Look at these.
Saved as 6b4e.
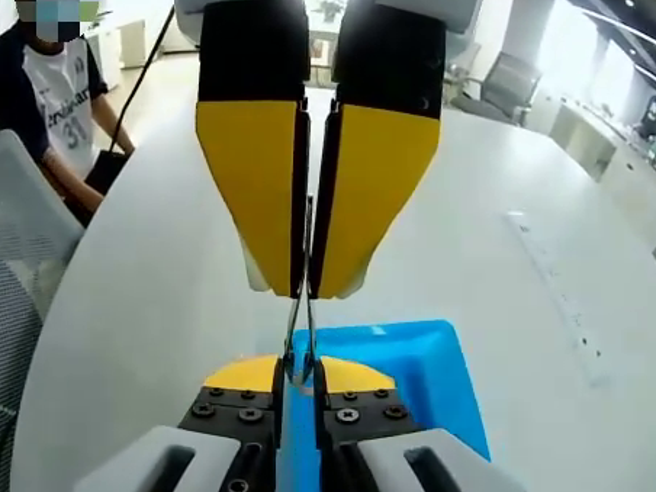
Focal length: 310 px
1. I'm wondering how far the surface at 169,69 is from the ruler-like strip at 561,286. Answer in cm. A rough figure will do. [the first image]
Measured in 3D, the distance from the ruler-like strip at 561,286 to the surface at 169,69 is 397 cm.
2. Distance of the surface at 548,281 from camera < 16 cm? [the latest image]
No.
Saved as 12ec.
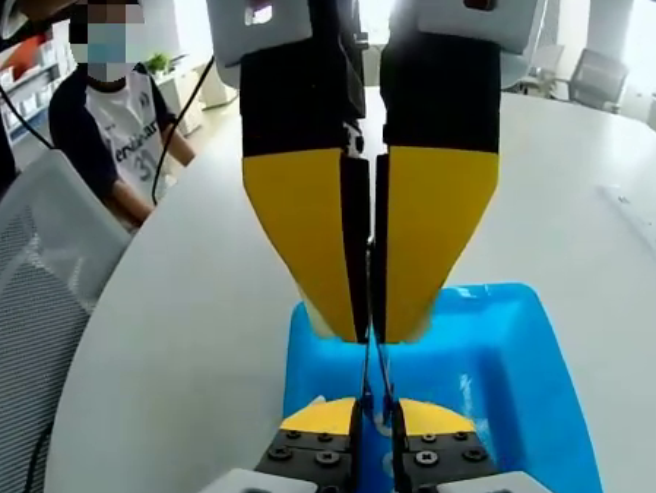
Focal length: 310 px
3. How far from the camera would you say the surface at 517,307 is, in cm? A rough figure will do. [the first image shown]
From the lens, the surface at 517,307 is about 30 cm away.
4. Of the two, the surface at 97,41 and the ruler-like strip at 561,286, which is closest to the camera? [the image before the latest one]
Between the surface at 97,41 and the ruler-like strip at 561,286, the one more in the foreground is the ruler-like strip at 561,286.
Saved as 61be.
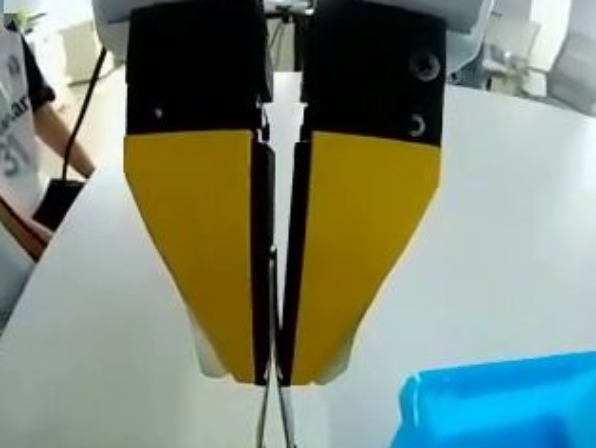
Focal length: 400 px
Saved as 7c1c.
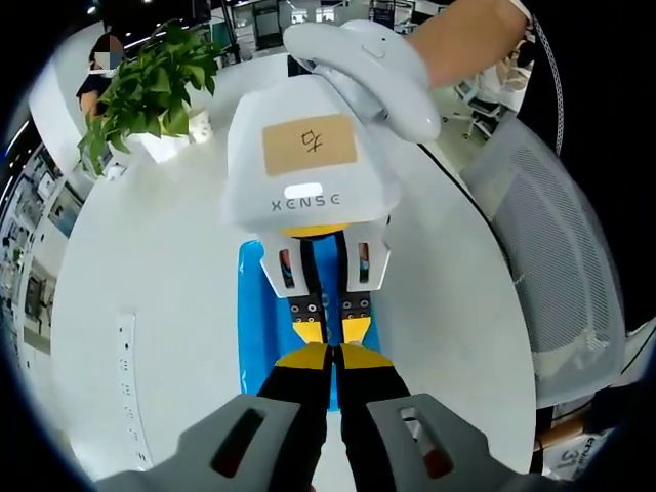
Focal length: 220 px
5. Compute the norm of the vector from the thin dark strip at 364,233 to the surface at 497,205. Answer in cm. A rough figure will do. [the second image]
As the crow flies, the thin dark strip at 364,233 to the surface at 497,205 is 25 cm.
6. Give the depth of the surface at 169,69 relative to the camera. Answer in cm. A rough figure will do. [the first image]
The surface at 169,69 has a depth from the camera of 286 cm.
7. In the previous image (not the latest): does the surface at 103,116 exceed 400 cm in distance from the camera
No.
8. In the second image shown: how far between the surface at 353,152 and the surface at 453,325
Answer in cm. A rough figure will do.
The segment joining the surface at 353,152 and the surface at 453,325 has a length of 12 cm.
